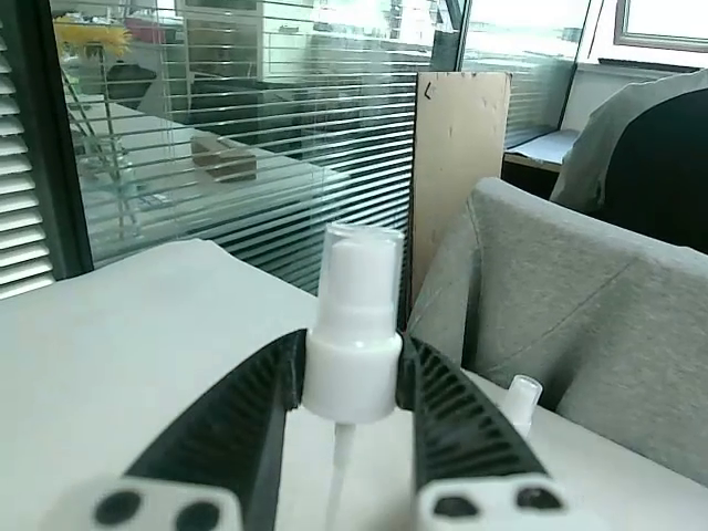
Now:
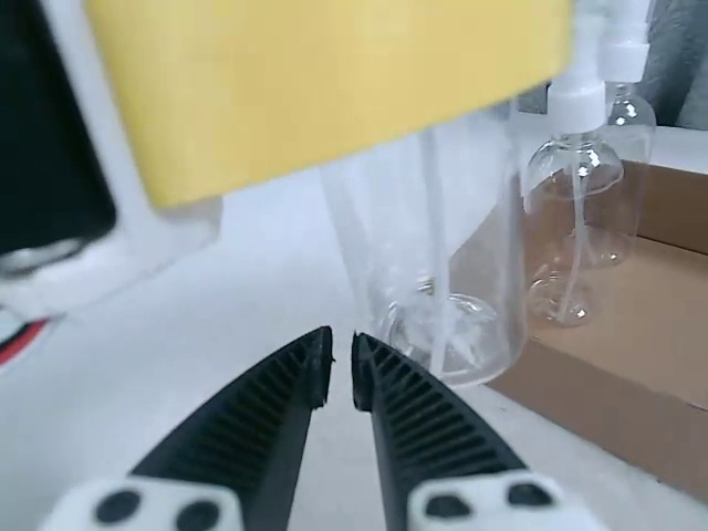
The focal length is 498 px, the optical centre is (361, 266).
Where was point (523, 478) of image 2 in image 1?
on the gripper
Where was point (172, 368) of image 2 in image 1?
out of view
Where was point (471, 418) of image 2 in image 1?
on the gripper
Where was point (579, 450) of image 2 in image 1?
out of view
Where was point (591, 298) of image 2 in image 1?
out of view
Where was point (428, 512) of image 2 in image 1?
on the gripper
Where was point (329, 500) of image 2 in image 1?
out of view
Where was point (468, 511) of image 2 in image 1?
on the gripper
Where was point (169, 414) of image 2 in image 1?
out of view
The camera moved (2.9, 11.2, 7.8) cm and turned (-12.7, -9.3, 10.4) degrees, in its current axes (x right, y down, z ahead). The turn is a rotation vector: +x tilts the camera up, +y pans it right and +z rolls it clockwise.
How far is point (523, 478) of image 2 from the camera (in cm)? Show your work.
Same point in image 1: it moves with the camera, so can't triangulate
Depth by eye ≈ 7.7 cm
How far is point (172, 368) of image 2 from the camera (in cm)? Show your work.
Same point in image 1: out of view, so can't triangulate
Depth by eye ≈ 28.7 cm
